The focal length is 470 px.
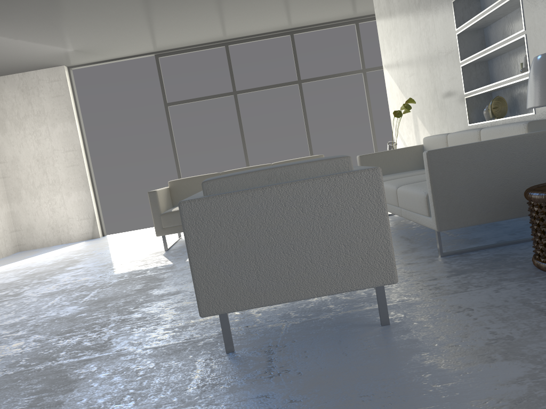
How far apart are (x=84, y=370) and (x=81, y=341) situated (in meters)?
0.41

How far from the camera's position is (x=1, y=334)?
102 inches

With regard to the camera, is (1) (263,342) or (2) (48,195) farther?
(2) (48,195)

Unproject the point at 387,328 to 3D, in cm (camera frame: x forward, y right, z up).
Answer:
(175, 42, -46)

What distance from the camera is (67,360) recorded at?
2.00 meters

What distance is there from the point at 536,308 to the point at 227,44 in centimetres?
603

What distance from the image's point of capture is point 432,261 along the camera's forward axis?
2.54 meters

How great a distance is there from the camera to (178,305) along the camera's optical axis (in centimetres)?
254

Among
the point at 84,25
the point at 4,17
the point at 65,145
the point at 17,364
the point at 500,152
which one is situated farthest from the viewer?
the point at 65,145

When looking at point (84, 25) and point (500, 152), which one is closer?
point (500, 152)

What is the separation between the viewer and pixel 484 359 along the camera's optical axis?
1393mm

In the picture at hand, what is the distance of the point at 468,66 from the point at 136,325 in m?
3.15

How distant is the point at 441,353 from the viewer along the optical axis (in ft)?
4.85

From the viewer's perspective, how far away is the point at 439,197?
252cm

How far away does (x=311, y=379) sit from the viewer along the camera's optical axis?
4.76ft

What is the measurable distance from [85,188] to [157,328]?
516 centimetres

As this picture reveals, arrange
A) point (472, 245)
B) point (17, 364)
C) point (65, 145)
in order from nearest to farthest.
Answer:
point (17, 364), point (472, 245), point (65, 145)

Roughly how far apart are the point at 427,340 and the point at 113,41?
18.5ft

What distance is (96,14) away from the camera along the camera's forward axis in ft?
16.3

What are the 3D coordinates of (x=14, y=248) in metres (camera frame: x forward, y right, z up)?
(6.78, -3.71, -0.64)

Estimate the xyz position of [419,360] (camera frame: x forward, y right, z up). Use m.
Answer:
(1.45, 0.45, -0.48)

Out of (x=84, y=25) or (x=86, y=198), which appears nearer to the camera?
(x=84, y=25)

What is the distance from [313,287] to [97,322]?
1344 mm
